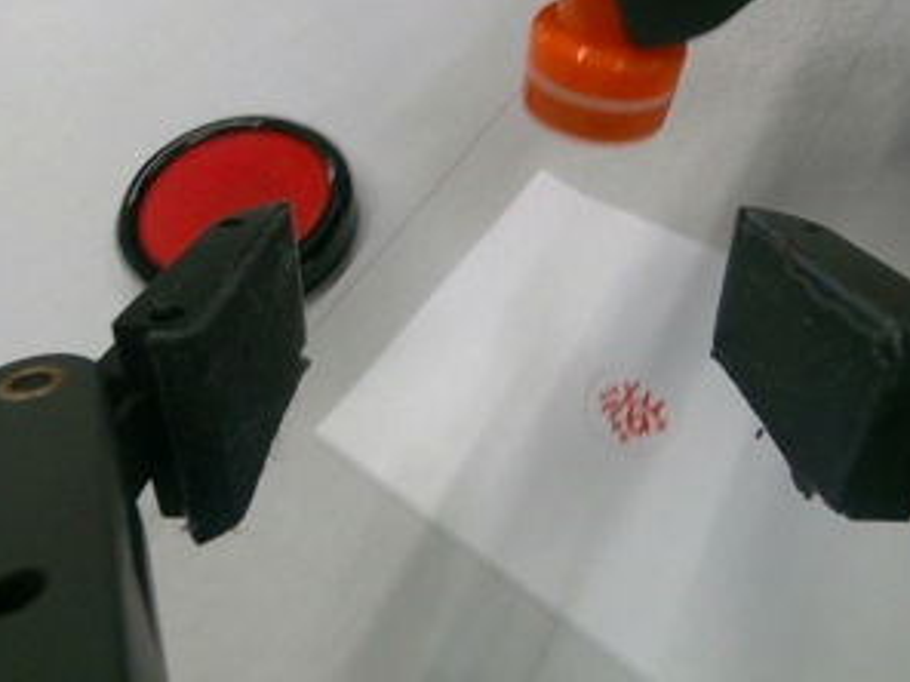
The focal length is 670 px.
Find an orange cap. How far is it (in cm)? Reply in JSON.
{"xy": [601, 81], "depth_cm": 10.7}
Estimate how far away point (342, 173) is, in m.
0.196
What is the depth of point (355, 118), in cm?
22.7
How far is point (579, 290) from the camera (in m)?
0.186
